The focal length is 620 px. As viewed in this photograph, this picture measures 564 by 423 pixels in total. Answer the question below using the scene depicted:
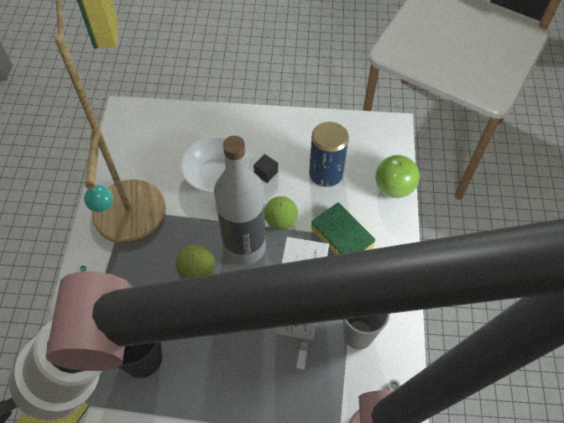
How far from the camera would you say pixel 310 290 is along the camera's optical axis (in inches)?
17.70

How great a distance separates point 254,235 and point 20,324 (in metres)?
1.17

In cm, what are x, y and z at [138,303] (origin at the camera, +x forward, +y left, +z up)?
(50.4, 11.6, -7.5)

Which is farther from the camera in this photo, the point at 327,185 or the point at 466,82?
the point at 466,82

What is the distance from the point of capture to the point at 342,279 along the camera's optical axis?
44.1 cm

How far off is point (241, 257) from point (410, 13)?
1.18 m

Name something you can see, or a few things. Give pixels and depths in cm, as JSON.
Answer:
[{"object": "plug", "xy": [302, 356], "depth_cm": 99.0}, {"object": "bottle", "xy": [240, 206], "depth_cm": 92.1}, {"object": "can", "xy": [328, 154], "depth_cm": 107.6}, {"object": "sponge", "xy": [342, 231], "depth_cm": 109.0}]

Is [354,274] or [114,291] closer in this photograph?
[354,274]

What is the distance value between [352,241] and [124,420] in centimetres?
47.2

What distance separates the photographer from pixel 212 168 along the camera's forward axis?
118.8 centimetres

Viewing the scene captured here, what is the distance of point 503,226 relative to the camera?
204.0 cm

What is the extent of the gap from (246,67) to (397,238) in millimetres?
1461

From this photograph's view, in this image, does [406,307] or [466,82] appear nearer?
[406,307]

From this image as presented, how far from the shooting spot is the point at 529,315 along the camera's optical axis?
0.49 metres

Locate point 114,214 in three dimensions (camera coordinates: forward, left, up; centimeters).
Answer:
(112.1, 30.3, -0.5)

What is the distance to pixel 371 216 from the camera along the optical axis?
1140 millimetres

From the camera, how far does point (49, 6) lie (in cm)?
256.6

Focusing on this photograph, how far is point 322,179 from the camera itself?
45.11 inches
